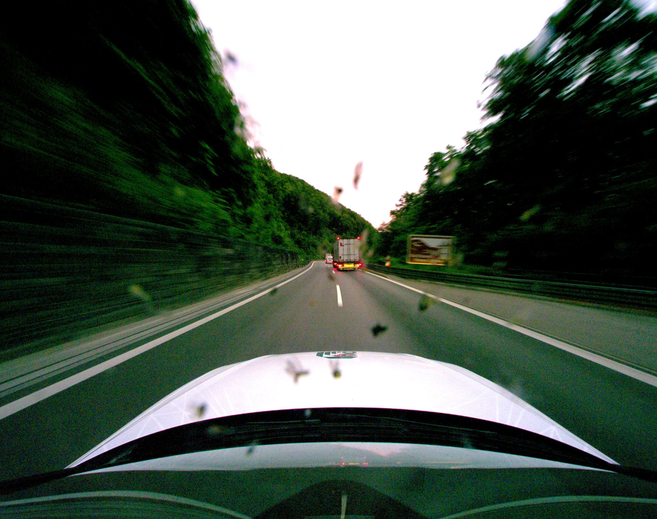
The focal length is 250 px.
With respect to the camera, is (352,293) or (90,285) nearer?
(90,285)

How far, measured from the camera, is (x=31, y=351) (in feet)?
13.1

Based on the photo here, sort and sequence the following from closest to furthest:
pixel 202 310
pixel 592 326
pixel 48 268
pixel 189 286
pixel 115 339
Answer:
pixel 48 268
pixel 115 339
pixel 592 326
pixel 202 310
pixel 189 286

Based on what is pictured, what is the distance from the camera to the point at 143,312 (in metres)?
6.28

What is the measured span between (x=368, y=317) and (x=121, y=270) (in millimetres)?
6073

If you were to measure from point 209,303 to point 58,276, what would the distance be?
15.0 ft

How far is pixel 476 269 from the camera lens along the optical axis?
66.0ft

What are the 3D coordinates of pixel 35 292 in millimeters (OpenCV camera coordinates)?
(-4964, 575, 4104)

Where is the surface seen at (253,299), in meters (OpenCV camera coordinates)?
(-3.21, 1.64, 9.94)

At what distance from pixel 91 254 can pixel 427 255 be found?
20.1 meters

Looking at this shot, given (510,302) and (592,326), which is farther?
(510,302)

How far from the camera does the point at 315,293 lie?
11.2m

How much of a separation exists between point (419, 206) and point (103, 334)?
142ft

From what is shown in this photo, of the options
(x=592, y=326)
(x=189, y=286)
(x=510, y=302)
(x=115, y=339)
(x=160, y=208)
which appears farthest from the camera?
(x=160, y=208)

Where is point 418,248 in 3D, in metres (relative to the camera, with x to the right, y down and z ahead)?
(7.14, -0.75, 20.66)

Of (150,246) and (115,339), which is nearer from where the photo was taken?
(115,339)

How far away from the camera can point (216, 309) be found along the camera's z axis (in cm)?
795

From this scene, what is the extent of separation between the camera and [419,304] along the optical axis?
7.84 metres

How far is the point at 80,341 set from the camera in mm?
4698

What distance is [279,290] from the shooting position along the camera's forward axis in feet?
41.7

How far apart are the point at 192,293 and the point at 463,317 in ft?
27.7

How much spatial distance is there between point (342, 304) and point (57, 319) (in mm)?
6547

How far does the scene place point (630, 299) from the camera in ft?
27.8
